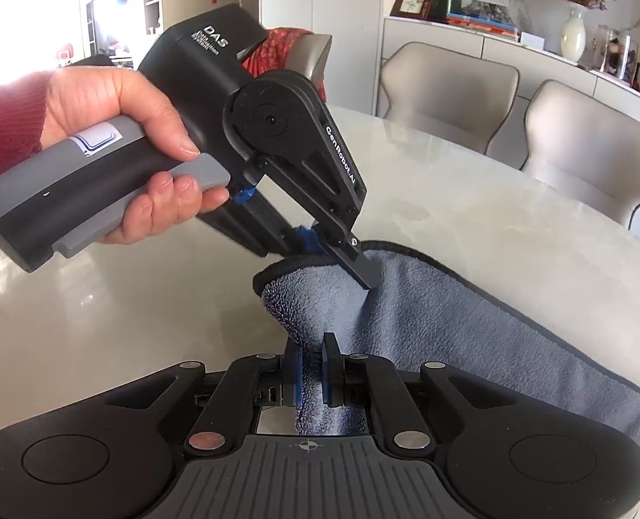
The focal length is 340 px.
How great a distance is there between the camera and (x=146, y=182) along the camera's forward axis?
0.122 metres

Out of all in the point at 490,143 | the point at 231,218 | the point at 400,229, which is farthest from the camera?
the point at 490,143

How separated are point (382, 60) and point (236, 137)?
1.334 metres

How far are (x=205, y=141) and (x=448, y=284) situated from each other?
198 millimetres

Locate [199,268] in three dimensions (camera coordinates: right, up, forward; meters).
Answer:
(-0.099, -0.007, 0.273)

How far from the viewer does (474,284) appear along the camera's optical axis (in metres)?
0.268

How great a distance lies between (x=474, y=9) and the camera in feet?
3.643

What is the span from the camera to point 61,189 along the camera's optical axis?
0.294 feet

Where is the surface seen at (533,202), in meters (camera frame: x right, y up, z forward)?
(0.277, 0.074, 0.384)

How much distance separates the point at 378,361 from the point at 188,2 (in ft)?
10.577

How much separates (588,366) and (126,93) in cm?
30.9

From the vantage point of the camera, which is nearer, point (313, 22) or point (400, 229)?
point (400, 229)

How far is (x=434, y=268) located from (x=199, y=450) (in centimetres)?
24.3

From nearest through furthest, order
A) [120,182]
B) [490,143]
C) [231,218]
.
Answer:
[120,182] < [231,218] < [490,143]

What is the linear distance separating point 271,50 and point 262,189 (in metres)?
0.945

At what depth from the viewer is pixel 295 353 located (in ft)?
0.361

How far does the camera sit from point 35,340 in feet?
0.658

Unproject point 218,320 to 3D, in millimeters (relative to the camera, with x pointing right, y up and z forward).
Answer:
(-70, -43, 232)

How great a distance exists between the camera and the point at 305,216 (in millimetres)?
334

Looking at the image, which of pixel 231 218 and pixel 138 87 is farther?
pixel 231 218

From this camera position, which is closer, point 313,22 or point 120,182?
point 120,182

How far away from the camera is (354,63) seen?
1.309 m

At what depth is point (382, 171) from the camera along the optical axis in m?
0.416
